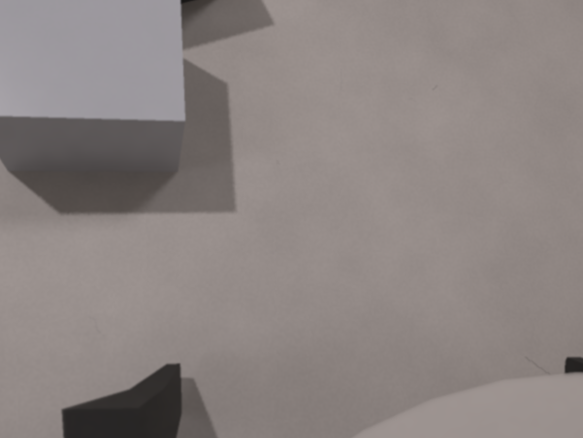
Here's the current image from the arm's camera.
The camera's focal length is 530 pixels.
Estimate the camera's range to the block at (81, 78). I need it in cm. Round it.
Answer:
Approx. 11 cm
Is the surface at (280, 114) in excess of 40 cm from the lens? (yes/no)
Answer:
No
Estimate how far the block at (81, 78) lies from the surface at (114, 184) in the physical scene. I need it in cm. Round it.
Answer:
Approx. 3 cm
What's the camera's distance to the surface at (198, 268)? I need it in cm. Round it.
Answer:
Approx. 14 cm
Estimate the true distance between the surface at (409, 326) and the surface at (569, 116). I need it in cm. Round it.
Answer:
Approx. 10 cm
Let me know the depth of the surface at (399, 124). I need it in cm. Round it.
Answer:
Approx. 17 cm
The surface at (114, 184) nearer to the lens than the surface at (569, 116)? (yes/no)
Answer:
Yes
What's the distance from my viewpoint to the surface at (409, 326)? I need it in cm. Round it.
Answer:
Approx. 15 cm
